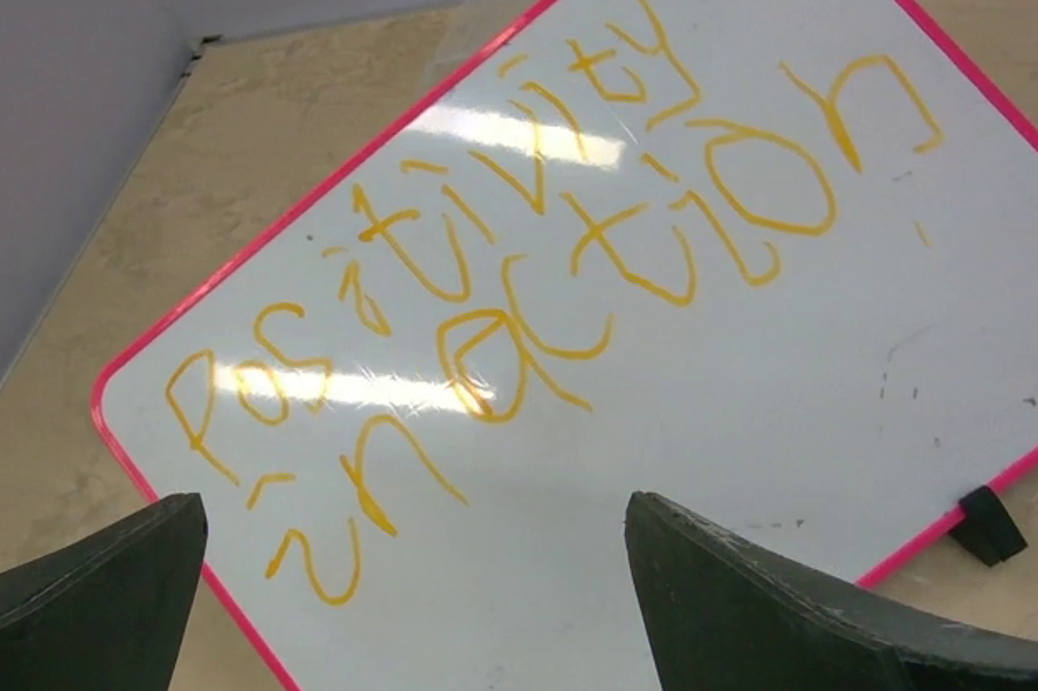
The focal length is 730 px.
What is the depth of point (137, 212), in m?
0.764
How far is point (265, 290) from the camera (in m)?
0.349
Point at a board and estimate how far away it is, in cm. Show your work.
Location: (783, 413)
Opposite edges: (250, 640), (990, 80)
Apparent span = sqrt((990 - 250)^2 + (640 - 80)^2) = 928 px
Real span ≈ 41.9 cm
Distance = focal length * real span / apparent span = 730 * 41.9 / 928 = 33.0 cm
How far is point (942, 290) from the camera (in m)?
0.312
